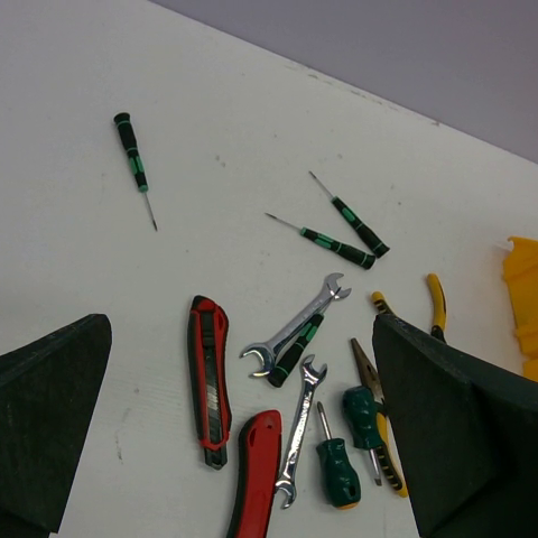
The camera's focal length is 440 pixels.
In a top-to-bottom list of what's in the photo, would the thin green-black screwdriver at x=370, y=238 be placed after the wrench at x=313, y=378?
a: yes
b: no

b

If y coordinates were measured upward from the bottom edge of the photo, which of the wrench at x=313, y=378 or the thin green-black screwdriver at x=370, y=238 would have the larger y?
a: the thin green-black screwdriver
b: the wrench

a

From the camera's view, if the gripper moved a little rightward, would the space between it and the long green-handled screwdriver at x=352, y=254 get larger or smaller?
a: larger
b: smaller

b

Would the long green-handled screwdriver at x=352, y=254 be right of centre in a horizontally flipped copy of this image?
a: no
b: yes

a

